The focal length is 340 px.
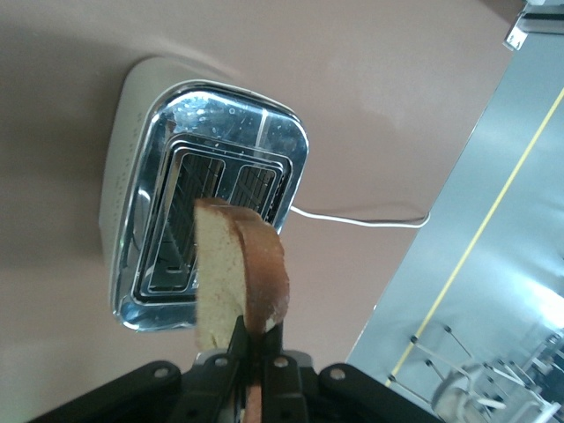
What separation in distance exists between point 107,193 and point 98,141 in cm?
7.4

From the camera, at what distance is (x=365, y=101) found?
0.57 m

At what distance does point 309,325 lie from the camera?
2.597ft

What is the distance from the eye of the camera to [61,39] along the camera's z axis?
345 millimetres

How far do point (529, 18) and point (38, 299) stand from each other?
0.95m

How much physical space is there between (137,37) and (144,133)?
18.5cm

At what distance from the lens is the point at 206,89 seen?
265mm

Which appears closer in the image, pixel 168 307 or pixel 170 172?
pixel 170 172

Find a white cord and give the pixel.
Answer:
(370, 225)

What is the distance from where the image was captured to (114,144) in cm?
38.0

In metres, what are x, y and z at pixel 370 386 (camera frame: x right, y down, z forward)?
(0.026, 0.053, 0.104)

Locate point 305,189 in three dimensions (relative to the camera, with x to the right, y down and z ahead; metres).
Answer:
(0.037, -0.041, 0.594)

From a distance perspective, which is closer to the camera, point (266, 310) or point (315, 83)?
point (266, 310)

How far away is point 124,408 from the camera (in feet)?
0.31

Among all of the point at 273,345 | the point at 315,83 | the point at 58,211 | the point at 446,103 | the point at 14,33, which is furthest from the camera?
the point at 446,103

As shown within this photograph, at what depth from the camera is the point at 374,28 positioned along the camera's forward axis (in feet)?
1.68

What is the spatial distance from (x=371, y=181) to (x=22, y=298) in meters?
0.59

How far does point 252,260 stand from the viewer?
0.15 m
